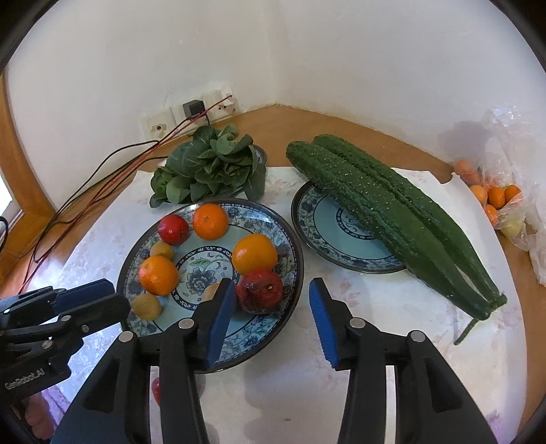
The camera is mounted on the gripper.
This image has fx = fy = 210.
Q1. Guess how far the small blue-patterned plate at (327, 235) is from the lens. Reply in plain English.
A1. Estimated at 194 mm.

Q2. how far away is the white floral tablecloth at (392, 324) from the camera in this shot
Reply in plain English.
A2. Its depth is about 129 mm.

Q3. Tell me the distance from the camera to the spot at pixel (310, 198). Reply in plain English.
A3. It's 227 mm away.

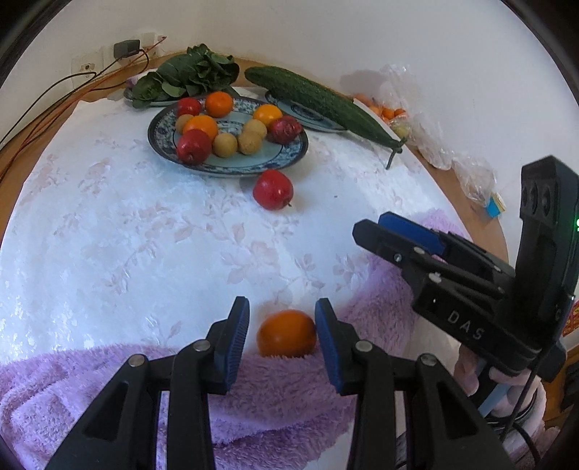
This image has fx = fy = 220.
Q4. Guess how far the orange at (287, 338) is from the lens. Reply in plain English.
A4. Estimated at 106 mm.

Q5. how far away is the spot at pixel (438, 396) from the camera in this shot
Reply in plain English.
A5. Its depth is about 44 mm.

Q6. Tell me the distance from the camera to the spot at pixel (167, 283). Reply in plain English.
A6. It's 130 mm away.

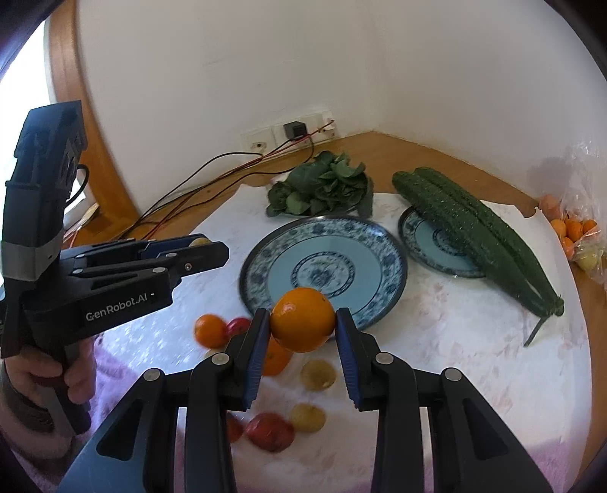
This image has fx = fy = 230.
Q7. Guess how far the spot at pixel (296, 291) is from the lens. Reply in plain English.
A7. Estimated at 114 mm.

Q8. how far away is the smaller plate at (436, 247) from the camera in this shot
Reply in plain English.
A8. Its depth is about 241 mm.

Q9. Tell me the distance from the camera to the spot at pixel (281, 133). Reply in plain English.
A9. It's 569 mm away.

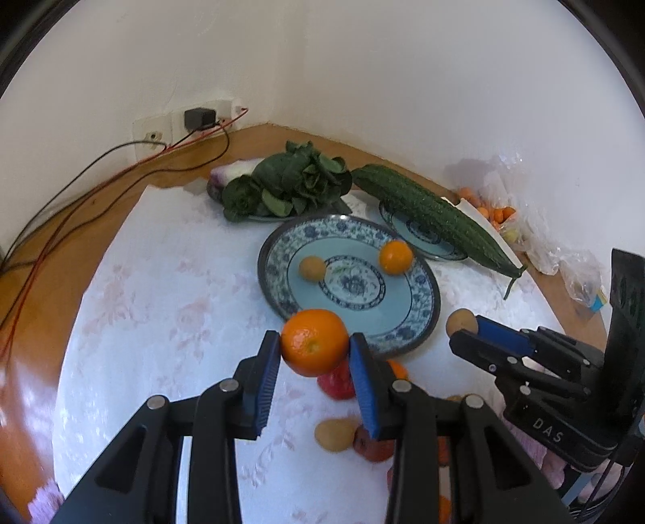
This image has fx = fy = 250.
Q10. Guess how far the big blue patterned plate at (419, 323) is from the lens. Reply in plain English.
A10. Estimated at 202 mm.

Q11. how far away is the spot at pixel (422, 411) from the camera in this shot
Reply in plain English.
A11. Its depth is about 63 mm.

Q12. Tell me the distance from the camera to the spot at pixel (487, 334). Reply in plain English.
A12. It's 146 mm away.

